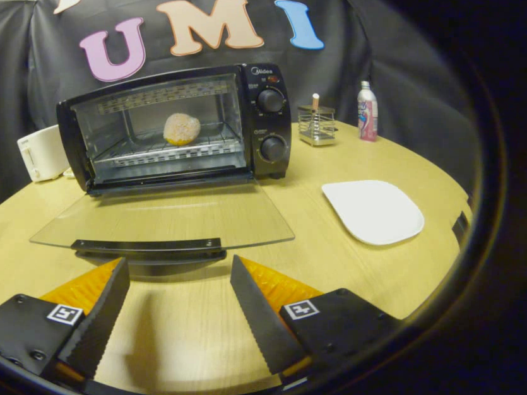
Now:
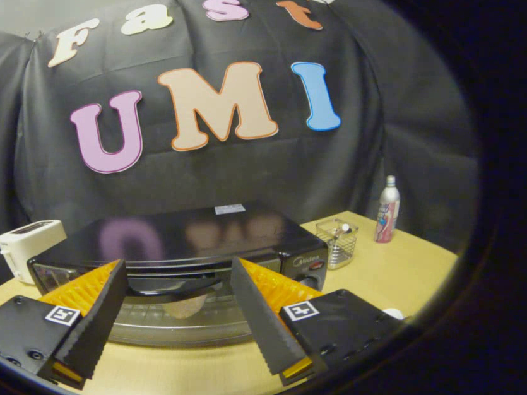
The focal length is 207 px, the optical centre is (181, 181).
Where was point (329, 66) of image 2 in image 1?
[312, 6]
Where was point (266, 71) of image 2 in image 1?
[251, 3]
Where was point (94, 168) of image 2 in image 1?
[103, 78]
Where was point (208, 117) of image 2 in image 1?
[201, 31]
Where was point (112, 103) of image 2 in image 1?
[117, 28]
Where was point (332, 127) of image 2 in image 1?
[315, 48]
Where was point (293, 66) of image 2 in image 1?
[277, 2]
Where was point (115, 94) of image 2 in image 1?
[120, 22]
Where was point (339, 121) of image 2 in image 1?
[323, 45]
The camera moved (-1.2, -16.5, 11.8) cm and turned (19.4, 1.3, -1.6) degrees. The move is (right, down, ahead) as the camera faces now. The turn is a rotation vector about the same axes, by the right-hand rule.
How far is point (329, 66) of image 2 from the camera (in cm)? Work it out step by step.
Same point in image 1: (312, 6)
Lens distortion: too large to triangulate
Depth by eye ≈ 53.2 cm
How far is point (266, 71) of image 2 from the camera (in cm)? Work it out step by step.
Same point in image 1: (251, 3)
Lens distortion: too large to triangulate
Depth by eye ≈ 57.3 cm
